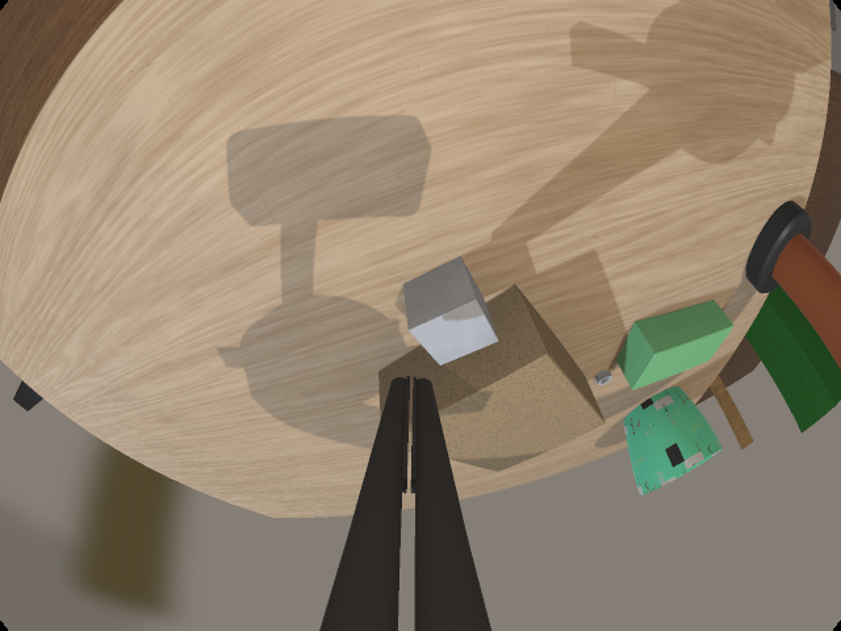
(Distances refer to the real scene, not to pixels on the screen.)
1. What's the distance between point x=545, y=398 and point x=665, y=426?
about 25.7cm
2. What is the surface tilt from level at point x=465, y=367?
about 90°
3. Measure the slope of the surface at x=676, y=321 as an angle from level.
about 90°
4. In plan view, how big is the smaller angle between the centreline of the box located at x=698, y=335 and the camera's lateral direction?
about 9°
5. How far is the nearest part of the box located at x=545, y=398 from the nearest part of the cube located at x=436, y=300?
about 0.4cm
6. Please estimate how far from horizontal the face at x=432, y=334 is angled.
about 0°
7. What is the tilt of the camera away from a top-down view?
about 46°
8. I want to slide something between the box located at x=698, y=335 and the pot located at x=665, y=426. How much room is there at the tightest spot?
about 10.6cm
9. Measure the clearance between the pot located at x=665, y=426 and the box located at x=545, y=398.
about 15.6cm
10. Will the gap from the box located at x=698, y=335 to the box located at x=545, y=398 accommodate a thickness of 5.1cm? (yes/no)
no
